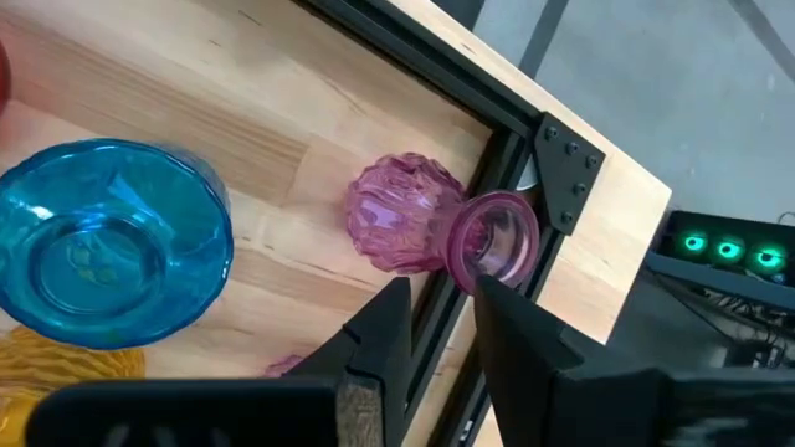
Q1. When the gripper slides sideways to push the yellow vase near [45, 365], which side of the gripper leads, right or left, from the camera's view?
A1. Left.

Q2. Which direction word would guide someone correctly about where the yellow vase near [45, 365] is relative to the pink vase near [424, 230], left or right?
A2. Left.

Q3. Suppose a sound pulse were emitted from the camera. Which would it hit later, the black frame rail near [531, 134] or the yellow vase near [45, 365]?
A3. The black frame rail.

